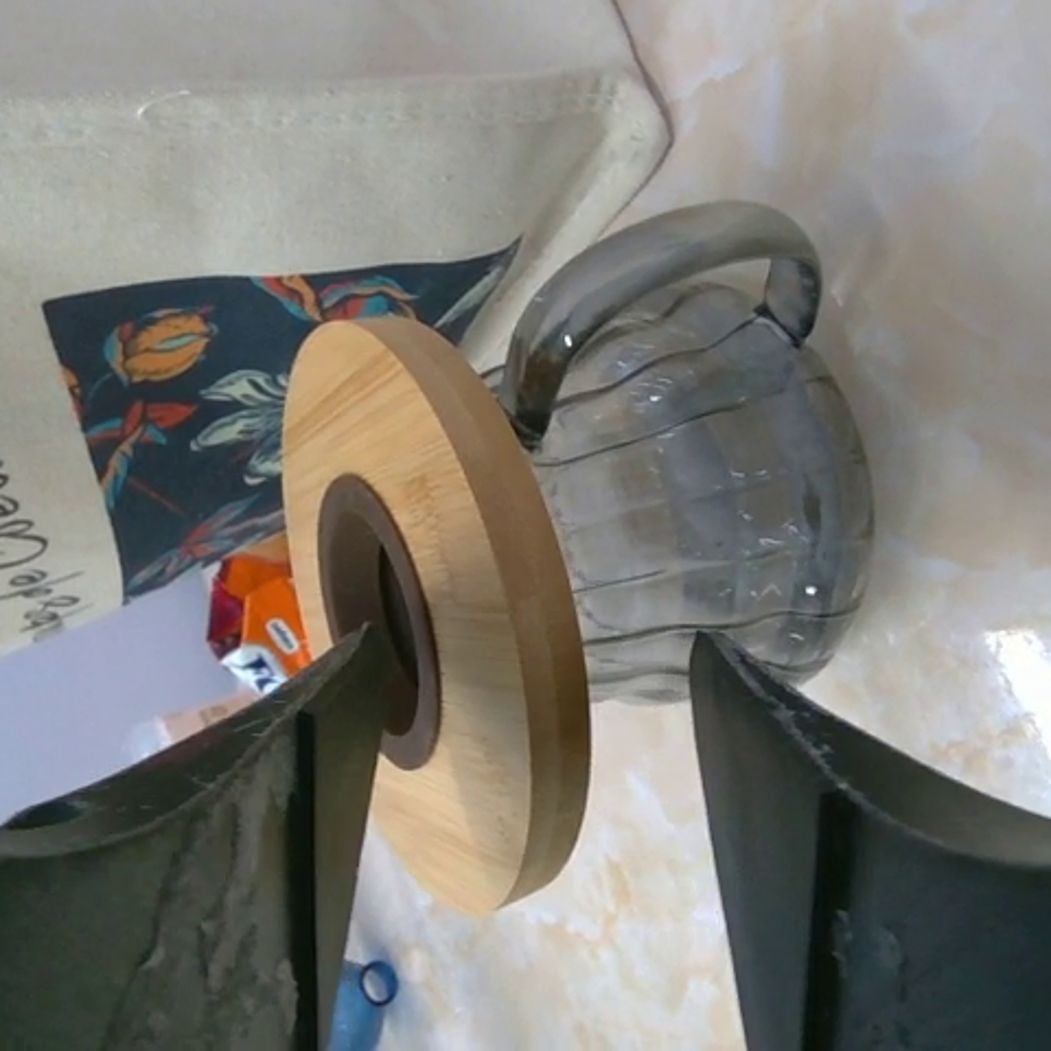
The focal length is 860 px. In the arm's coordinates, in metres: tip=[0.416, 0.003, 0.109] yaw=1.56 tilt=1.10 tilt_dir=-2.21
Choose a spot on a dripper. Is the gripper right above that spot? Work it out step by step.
Dripper: pixel (544, 636)
Spot straight below the gripper: (752, 590)
Error right in the picture: about 0.019 m, after correcting for the viewing angle (in raw pixels, the point is left of the landing spot)
Error up in the picture: about 0.013 m, after correcting for the viewing angle (in raw pixels, the point is below the landing spot)
Picture right, in the arm's axes = (cos(yaw), sin(yaw)) = (cos(1.56), sin(1.56)) = (0.011, 1.000)
Picture up, in the arm's axes = (-sin(yaw), cos(yaw)) = (-1.000, 0.011)
Move = error right * picture right + error up * picture up = 0.019 * (0.011, 1.000) + 0.013 * (-1.000, 0.011) = (-0.013, 0.019) m
New position = tip + move = (0.416, 0.003) + (-0.013, 0.019) = (0.403, 0.022) m
Distance to move = sqrt((-0.013)^2 + 0.019^2) = 0.023 m
Lined up (within 0.02 m)? 0.023 >= 0.02, so no
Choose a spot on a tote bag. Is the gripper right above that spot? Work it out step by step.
Tote bag: pixel (123, 285)
Spot straight below the gripper: (752, 590)
Error right in the picture: about -0.125 m
Error up in the picture: about 0.057 m
Picture right, in the arm's axes = (cos(yaw), sin(yaw)) = (cos(1.56), sin(1.56)) = (0.011, 1.000)
Picture up, in the arm's axes = (-sin(yaw), cos(yaw)) = (-1.000, 0.011)
Move = error right * picture right + error up * picture up = -0.125 * (0.011, 1.000) + 0.057 * (-1.000, 0.011) = (-0.058, -0.124) m
New position = tip + move = (0.416, 0.003) + (-0.058, -0.124) = (0.358, -0.121) m
Distance to move = sqrt((-0.058)^2 + (-0.124)^2) = 0.137 m
Lined up (within 0.02 m)? 0.137 >= 0.02, so no
